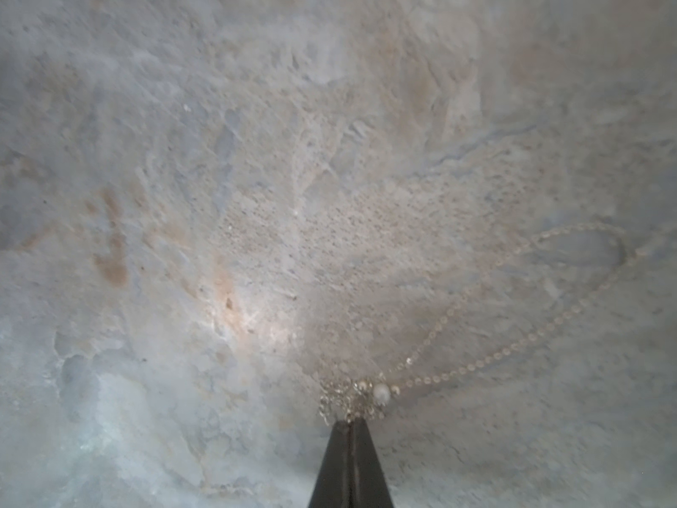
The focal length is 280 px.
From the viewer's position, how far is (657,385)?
0.283 ft

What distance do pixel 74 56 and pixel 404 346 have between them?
5.31 inches

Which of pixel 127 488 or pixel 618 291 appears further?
pixel 127 488

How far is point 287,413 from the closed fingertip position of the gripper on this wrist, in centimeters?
2.4

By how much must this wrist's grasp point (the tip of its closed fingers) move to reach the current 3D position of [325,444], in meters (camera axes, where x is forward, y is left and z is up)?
(0.009, 0.008, -0.010)

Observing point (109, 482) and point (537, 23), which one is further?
point (109, 482)

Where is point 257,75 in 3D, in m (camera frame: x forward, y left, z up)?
(0.089, 0.024, 0.050)

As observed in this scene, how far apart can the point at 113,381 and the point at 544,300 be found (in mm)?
154

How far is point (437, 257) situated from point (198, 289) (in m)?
0.081

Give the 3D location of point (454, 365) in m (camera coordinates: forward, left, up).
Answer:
(0.093, -0.039, -0.035)

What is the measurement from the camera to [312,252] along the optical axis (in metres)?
0.093

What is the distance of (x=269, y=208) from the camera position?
93 millimetres

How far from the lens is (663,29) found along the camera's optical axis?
0.076 meters

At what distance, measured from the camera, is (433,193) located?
0.286 feet

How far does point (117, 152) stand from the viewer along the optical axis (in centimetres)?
9.7

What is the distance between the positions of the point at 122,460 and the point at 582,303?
0.575 ft

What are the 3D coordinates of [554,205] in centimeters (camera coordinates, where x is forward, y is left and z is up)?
(8.4, -6.5, 1.3)

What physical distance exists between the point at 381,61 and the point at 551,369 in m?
0.105

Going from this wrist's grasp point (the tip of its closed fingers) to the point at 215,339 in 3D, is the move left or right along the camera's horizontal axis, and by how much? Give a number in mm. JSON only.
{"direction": "left", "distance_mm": 47}

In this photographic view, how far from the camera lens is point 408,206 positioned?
8.9 centimetres

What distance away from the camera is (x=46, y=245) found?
10.4cm

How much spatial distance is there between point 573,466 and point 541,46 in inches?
4.93

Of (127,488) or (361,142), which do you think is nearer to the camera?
(361,142)

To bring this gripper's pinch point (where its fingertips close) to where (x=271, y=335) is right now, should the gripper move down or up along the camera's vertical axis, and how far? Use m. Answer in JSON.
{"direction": "up", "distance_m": 0.029}

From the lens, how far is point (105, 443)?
0.112m
